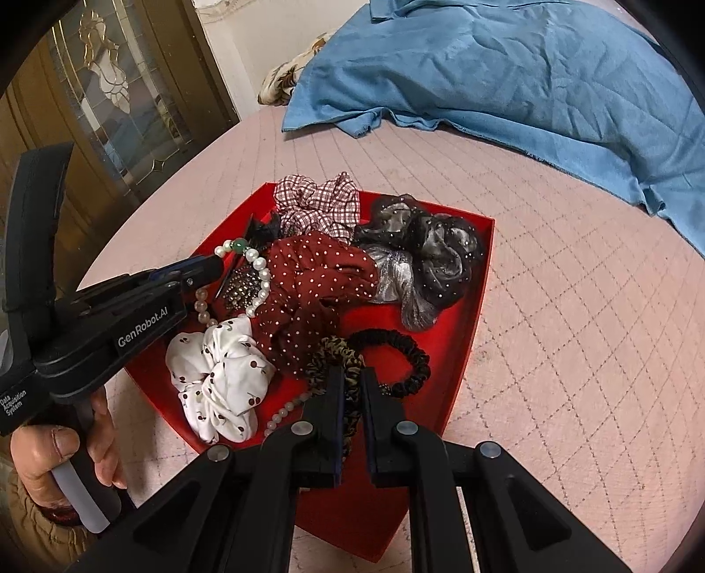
what is distance of the spot at pixel (428, 114) to the camera
(Unit: centimetres) A rough figure will do. Say it as you would aloud.
thirty-eight centimetres
Measure how far the spot at pixel (275, 152) and the spot at pixel (458, 85) are from each other. (Unit: centimetres) A rough figure will do. Say it as you would aloud.
thirty-three centimetres
the depth at the spot at pixel (439, 139), in centimetres? A rough figure will do. Say it as you would aloud.
thirty-five centimetres
What distance separates the spot at pixel (385, 258) from the spot at pixel (428, 114), in centimetres? A rough figure will do. Say it as you would aloud.
thirty-nine centimetres
Give me the range from the camera to the spot at pixel (517, 354). (Unit: centimetres) A rough figure will do. Say it as you would aloud.
sixteen centimetres
How far back from the lens is the spot at pixel (532, 352), in centimetres? A rough figure will do. Say it as you would aloud.
sixteen centimetres
